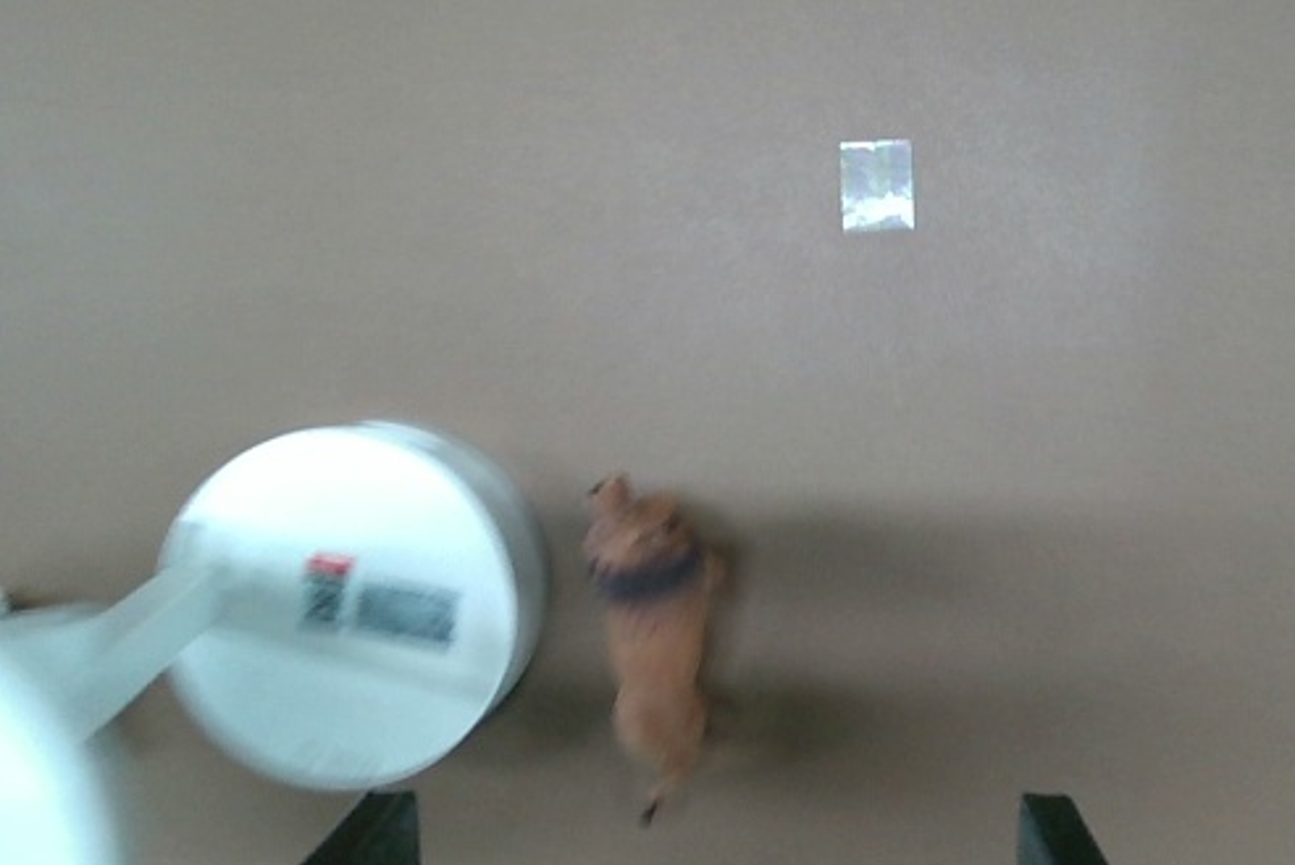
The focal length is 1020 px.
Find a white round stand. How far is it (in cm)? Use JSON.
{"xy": [345, 608], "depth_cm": 33.6}
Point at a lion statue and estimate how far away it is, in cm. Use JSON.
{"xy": [652, 640], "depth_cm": 30.5}
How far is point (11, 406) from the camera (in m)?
0.363
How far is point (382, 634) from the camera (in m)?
0.336
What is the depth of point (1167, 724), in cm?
35.3
